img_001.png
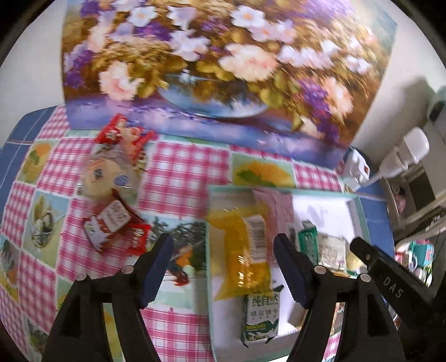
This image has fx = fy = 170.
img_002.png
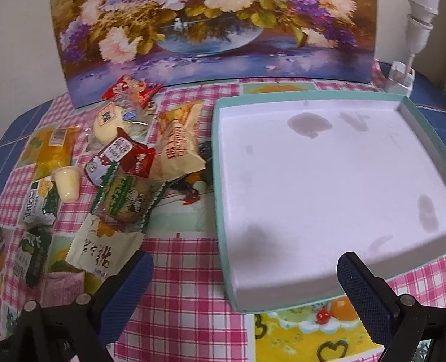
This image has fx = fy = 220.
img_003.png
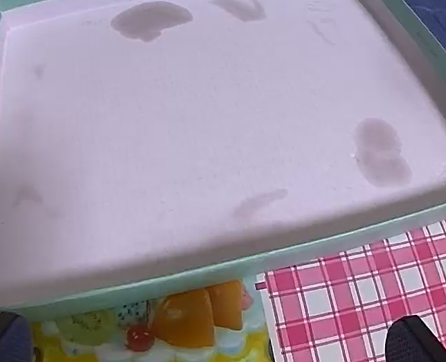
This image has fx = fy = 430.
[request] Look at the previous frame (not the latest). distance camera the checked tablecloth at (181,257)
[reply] Somewhere near 18.8 cm.
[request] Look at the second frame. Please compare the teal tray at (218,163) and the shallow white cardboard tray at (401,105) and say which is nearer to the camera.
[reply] Going with the teal tray.
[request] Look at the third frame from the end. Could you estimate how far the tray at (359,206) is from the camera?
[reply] About 25.5 cm.
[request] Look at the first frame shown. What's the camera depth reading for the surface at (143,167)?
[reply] The camera is 24.0 cm from the surface at (143,167).
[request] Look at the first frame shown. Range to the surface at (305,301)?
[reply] I'd estimate 5.9 cm.
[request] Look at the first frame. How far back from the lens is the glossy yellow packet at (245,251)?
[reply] 15.5 cm.
